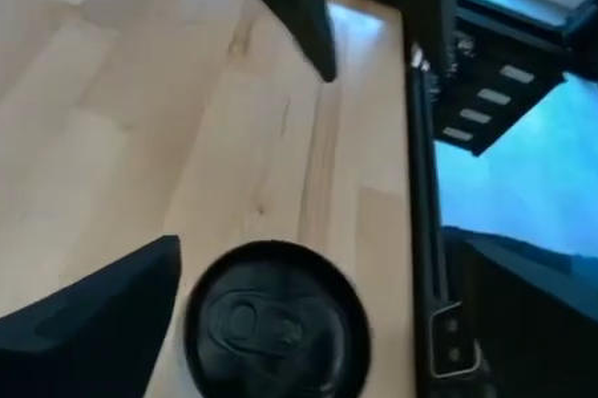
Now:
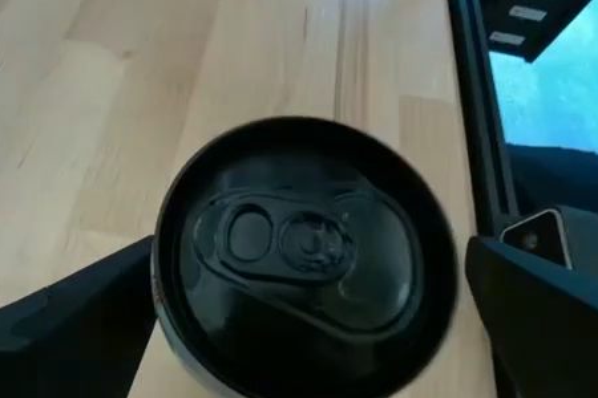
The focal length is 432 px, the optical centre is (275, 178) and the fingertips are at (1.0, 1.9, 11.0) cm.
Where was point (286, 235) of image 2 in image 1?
[265, 323]
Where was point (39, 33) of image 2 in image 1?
[52, 101]
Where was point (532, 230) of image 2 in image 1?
[453, 315]
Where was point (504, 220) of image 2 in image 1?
[435, 303]
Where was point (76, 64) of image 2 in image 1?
[82, 132]
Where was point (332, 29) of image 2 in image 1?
[308, 120]
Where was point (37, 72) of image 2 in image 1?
[47, 136]
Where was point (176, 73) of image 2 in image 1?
[170, 149]
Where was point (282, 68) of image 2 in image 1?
[261, 153]
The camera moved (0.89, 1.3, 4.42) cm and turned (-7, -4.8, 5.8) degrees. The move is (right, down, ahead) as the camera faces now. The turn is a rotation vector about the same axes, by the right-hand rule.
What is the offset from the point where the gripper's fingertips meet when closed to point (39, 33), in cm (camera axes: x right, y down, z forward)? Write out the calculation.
In image 1: (52, 101)
Lens distortion: small
Corrected for the turn = (52, 101) rotated by (7, 4.8, -5.8) degrees = (82, 71)
Shift in x = 82 - 39 = 43 px
Pixels from centre = 82 - 275 = -193 px
Depth = (focal length × move right - pixels from centre × move ahead) / shift = (432 × 0.89 - (-193) × 4.42) / 43 = (384.48 - (-853.06)) / 43 = 1237.54 / 43 = 28.8 cm
Right of the camera ≈ -15.9 cm
Down from the camera ≈ -9.8 cm
From the fingertips = (right, down, depth) - fingertips = (-15.9, -9.8, 28.8) - (1.0, 1.9, 11.0) = (-16.9, -11.7, 17.8) cm
Is that point where the fingertips would close? no
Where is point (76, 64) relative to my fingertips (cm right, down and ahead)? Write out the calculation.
In image 1: (82, 132)
Lens distortion: small
Corrected for the turn = (82, 132) rotated by (7, 4.8, -5.8) degrees = (115, 98)
Shift in x = 115 - 76 = 39 px
Pixels from centre = 115 - 275 = -160 px
Depth = (focal length × move right - pixels from centre × move ahead) / shift = (432 × 0.89 - (-160) × 4.42) / 39 = (384.48 - (-707.2)) / 39 = 1091.68 / 39 = 28.0 cm
Right of the camera = (x - centre x) × depth / focal length = (76 - 275) × 28.0 / 432 = -12.9 cm
Down from the camera = (y - centre y) × depth / focal length = (64 - 178) × 28.0 / 432 = -7.4 cm
From the fingertips = (right, down, depth) - fingertips = (-12.9, -7.4, 28.0) - (1.0, 1.9, 11.0) = (-13.9, -9.3, 17.0) cm
Is that point where the fingertips would close? no
